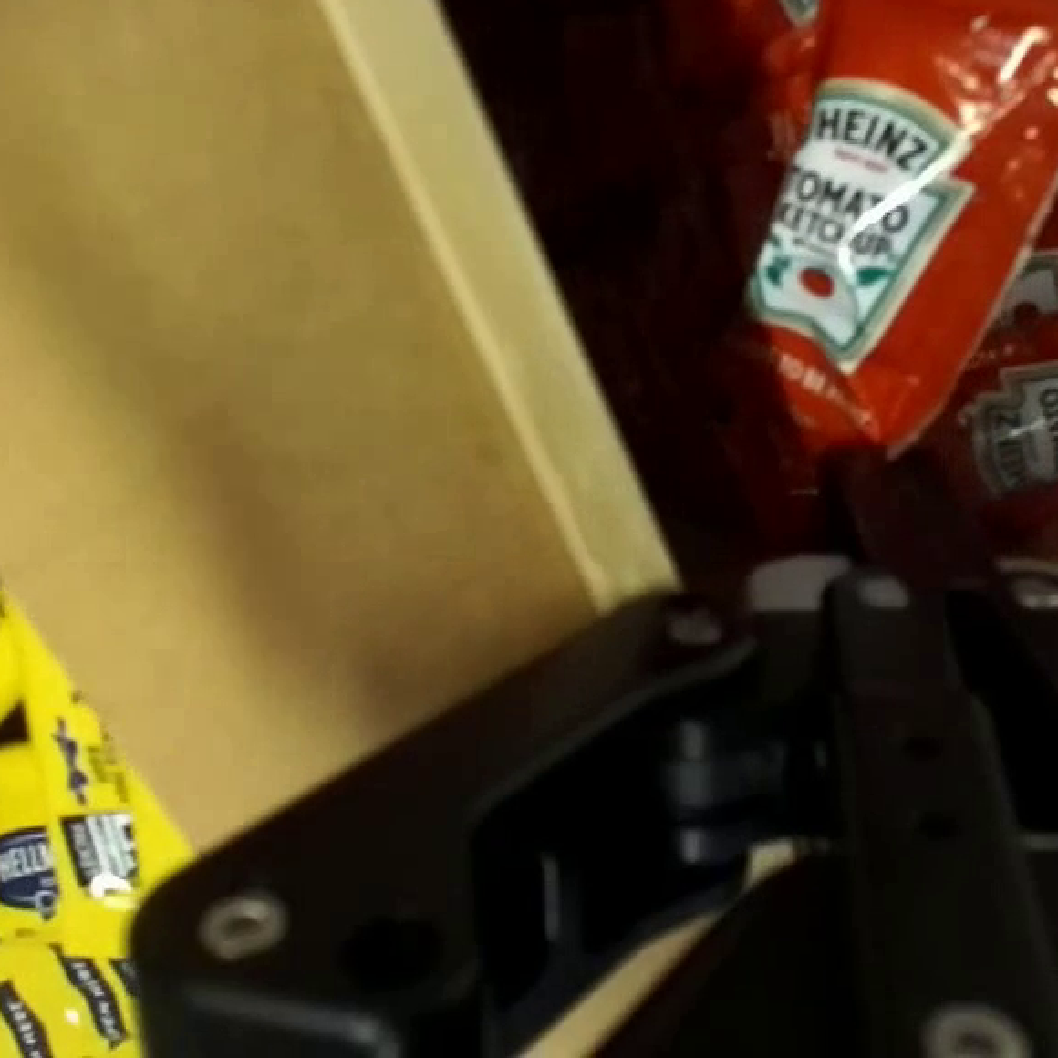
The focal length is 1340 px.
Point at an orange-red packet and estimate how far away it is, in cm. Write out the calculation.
Pixel: (975, 42)
Opposite edges: (785, 172), (1035, 230)
Size in pixels = sqrt((1035 - 785)**2 + (230 - 172)**2) = 257 px
Physical size ~ 2.8 cm
Distance = focal length * physical size / size in pixels = 1340 * 2.8 / 257 = 14.6 cm
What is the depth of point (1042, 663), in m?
0.12
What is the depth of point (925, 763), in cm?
9.5
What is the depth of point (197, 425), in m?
0.10
